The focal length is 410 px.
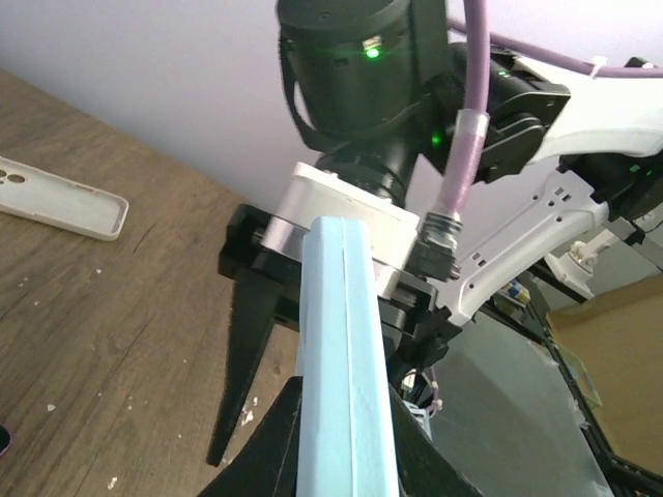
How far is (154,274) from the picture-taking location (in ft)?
1.547

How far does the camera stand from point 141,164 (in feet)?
1.998

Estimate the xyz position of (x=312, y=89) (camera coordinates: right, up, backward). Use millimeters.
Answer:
(-11, 75, -187)

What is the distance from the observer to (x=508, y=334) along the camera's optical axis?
864 mm

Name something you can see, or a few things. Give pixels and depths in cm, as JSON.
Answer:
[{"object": "phone case", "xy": [70, 204], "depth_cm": 47.2}]

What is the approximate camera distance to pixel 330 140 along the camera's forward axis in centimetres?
21.3

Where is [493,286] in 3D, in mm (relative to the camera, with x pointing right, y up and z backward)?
(172, -37, -440)

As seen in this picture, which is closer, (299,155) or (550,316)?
(299,155)

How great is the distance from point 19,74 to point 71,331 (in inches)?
20.92

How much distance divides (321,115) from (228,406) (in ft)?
0.454

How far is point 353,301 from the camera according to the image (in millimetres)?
69

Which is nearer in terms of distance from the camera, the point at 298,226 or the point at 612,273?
the point at 298,226

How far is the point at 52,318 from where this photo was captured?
36.9cm

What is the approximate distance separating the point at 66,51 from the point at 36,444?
0.602 meters

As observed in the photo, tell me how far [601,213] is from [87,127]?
68.2cm

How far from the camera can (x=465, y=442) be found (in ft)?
1.802

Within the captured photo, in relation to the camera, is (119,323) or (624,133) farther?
(119,323)

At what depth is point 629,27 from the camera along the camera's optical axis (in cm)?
58.4
